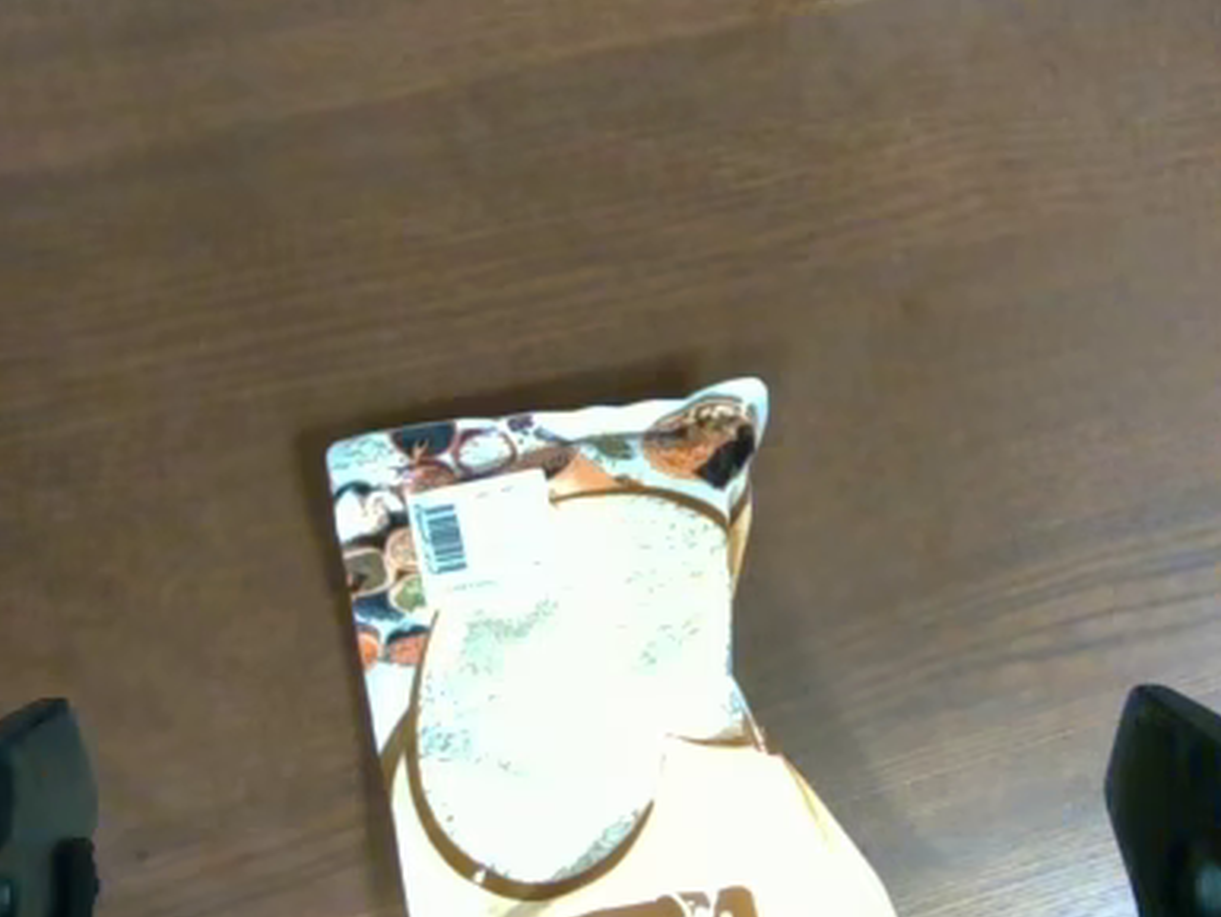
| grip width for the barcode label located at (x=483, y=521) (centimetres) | 4.5 |
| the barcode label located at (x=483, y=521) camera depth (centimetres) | 35.7 |
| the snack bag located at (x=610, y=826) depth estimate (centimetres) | 34.1 |
